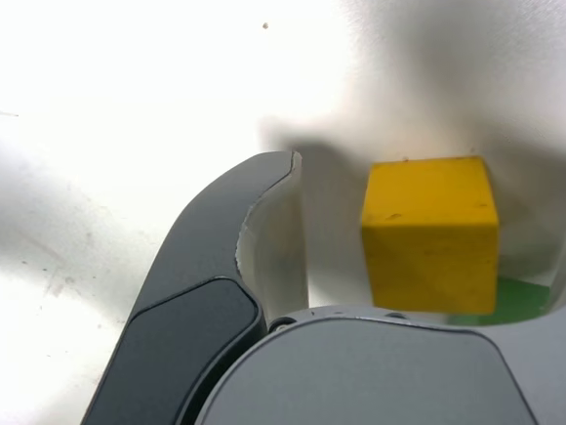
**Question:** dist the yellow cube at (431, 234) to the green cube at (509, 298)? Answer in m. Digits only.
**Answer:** 0.072

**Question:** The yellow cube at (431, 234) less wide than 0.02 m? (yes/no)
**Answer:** no

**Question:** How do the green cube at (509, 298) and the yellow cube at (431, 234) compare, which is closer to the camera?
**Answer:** yellow cube

